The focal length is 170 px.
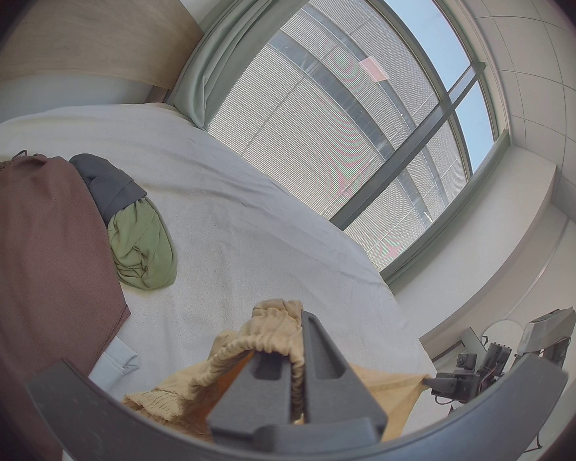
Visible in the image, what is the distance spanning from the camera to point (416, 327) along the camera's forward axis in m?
1.368

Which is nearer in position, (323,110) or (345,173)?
(323,110)

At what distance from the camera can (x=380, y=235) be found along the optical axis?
1.619 m

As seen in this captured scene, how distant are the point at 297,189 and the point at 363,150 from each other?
25.12 inches

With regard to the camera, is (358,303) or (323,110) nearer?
(358,303)

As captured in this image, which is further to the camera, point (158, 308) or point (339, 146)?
point (339, 146)

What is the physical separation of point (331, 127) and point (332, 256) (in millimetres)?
929

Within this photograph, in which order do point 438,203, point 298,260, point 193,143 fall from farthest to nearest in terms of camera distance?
point 438,203, point 193,143, point 298,260

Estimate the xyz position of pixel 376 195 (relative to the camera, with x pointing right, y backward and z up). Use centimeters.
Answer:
(75.3, -131.1, 29.8)

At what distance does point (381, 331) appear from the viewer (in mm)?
531

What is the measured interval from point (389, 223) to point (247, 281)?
1668 millimetres

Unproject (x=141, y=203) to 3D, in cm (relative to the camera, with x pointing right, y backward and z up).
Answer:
(-24.3, -22.5, 4.3)

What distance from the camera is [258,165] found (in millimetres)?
1165

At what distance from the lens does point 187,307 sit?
8.21 inches

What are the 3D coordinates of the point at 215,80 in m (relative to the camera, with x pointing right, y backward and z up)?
(-0.412, -0.696, 0.827)

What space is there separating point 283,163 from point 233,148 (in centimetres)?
37.3

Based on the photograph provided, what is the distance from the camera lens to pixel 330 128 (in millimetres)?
1090

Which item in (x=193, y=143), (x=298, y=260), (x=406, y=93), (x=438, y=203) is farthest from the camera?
(x=438, y=203)

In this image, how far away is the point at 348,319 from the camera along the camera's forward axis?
46.0 centimetres

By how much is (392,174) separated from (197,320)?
1548 millimetres

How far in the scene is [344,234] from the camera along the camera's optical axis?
4.530ft

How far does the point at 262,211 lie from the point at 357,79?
1209 millimetres

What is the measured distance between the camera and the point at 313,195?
138.5 cm
